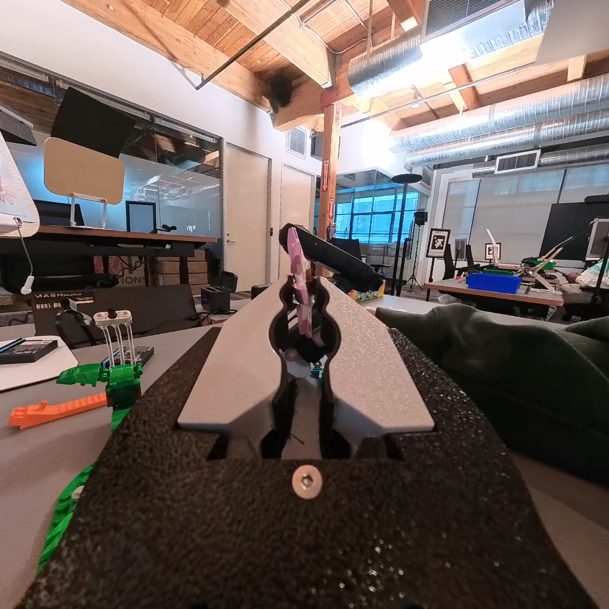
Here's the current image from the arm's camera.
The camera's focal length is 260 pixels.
> Guess how far the spot at x=454, y=92 is from the lens. (Unit: meters)
3.737 metres
> How far is the spot at x=153, y=400 located from the spot at x=598, y=172? (Unit: meters)
7.192 metres
> The spot at x=63, y=169 — depth? (Unit: meters)
1.154 metres
> quick q: the spot at x=598, y=172 farther from cam than the spot at x=356, y=62?
yes
> quick check: the spot at x=528, y=372 or the spot at x=153, y=400 closer to cam?
the spot at x=153, y=400
> How far does the spot at x=356, y=62 sit from the spot at x=63, y=169? (Unit: meters)
2.944 metres
